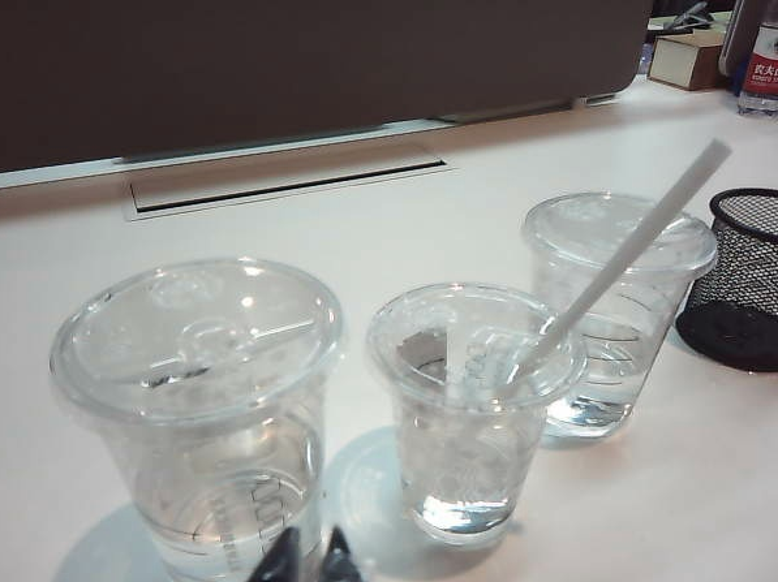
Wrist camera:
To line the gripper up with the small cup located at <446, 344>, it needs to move 4 centimeters to the right.
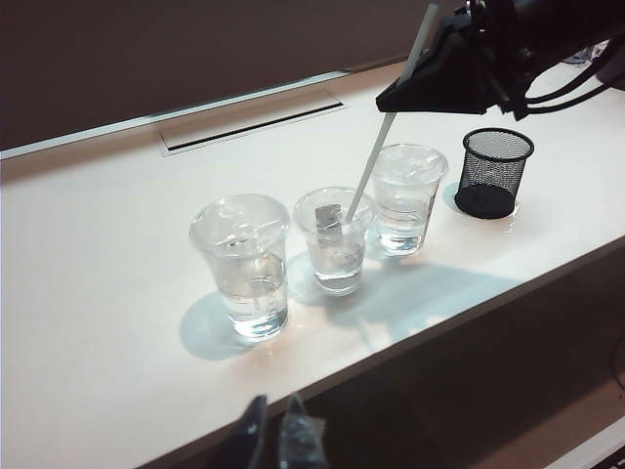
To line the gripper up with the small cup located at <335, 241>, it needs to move 2 centimeters to the right.
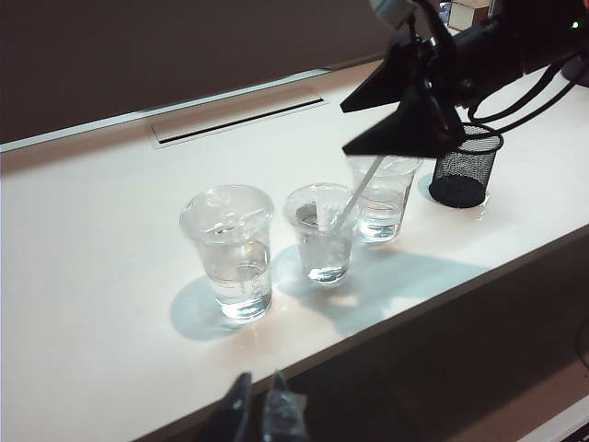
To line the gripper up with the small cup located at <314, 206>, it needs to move 2 centimeters to the right.
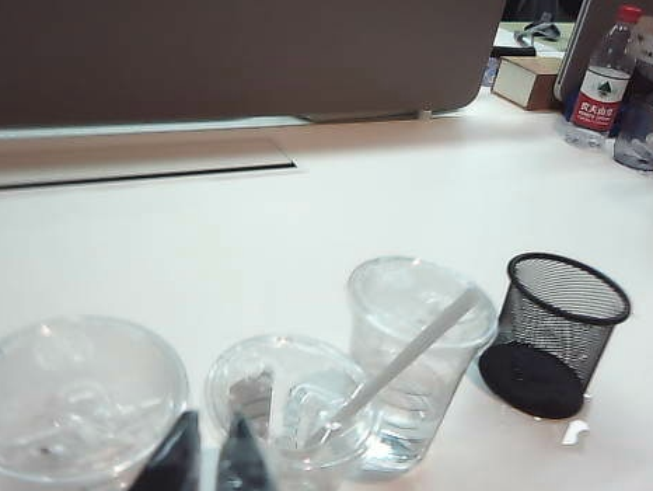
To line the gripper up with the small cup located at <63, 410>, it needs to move 8 centimeters to the left.
